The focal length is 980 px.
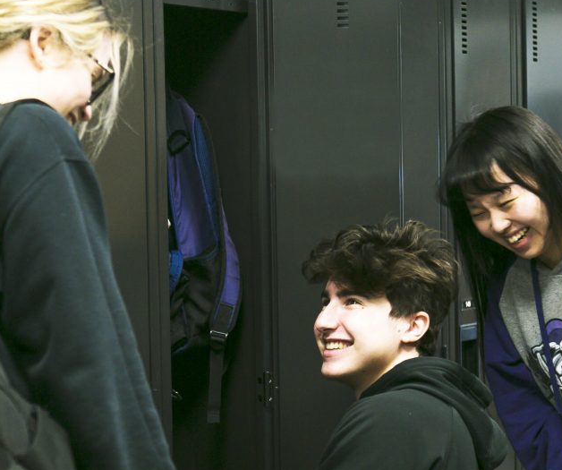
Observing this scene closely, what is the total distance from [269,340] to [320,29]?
0.70 metres

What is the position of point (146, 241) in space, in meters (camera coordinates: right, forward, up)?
(-0.27, 1.95, -0.01)

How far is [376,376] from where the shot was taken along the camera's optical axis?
1777mm

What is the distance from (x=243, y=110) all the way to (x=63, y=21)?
1.03 m

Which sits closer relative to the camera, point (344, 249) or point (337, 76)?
point (344, 249)

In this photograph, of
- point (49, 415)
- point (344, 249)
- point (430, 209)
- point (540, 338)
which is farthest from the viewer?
point (430, 209)

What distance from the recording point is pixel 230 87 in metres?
2.26

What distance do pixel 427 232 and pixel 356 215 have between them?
401mm

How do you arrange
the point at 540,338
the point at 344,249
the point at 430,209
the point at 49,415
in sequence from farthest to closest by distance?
the point at 430,209, the point at 540,338, the point at 344,249, the point at 49,415

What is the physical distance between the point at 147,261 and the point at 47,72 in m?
0.76

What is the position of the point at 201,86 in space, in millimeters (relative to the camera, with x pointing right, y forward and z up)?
(-188, 2340, 352)

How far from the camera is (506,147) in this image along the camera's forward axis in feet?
6.61

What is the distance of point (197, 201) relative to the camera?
2263mm

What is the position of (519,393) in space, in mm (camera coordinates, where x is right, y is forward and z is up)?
(554, 2252, -368)

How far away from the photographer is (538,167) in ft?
6.55

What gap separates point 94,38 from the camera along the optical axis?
4.12 feet

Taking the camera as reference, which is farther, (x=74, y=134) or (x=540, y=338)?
(x=540, y=338)

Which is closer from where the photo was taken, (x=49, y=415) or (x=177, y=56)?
(x=49, y=415)

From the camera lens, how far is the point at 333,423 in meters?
2.24

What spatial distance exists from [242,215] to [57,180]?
3.74 ft

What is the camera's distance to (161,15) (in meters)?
1.98

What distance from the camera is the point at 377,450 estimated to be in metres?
1.48

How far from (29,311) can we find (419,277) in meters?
0.86
